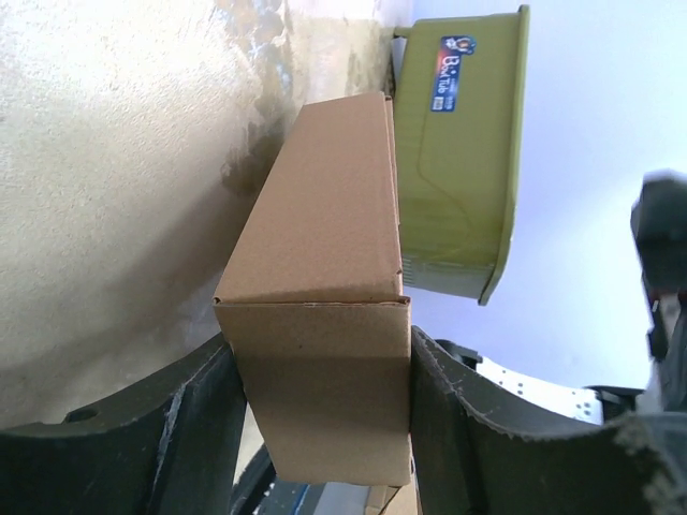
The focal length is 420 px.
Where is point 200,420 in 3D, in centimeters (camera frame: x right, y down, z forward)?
(-3.3, 3.5, 9.2)

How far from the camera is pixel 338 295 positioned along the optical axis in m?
0.104

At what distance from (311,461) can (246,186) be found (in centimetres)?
14.0

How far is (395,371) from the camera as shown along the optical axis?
11.5cm

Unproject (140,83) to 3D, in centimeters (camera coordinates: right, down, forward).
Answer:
(-7.1, -6.0, 14.0)

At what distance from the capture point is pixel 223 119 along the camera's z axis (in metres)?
0.192

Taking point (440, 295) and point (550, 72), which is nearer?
point (550, 72)

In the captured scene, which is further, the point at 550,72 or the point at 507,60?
the point at 550,72

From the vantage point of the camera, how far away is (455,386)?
87 mm

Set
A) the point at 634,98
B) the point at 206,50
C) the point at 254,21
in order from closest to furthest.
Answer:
the point at 206,50 → the point at 254,21 → the point at 634,98

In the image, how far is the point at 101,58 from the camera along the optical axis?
12.4 cm

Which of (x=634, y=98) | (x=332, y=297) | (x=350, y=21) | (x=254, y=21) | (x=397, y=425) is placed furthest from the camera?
(x=634, y=98)

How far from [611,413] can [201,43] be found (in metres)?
0.586

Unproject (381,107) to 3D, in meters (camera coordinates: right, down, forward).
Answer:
(0.016, -0.079, 0.216)

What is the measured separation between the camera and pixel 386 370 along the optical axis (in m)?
0.115

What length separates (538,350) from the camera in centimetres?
82.3

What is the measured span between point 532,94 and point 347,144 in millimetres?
693

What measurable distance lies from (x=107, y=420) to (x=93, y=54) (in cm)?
10.9

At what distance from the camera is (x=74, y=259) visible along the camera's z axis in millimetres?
124

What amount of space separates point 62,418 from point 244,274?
76 millimetres

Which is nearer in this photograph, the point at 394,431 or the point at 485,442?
the point at 485,442

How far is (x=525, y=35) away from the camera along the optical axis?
0.499m

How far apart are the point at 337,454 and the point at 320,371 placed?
43 millimetres
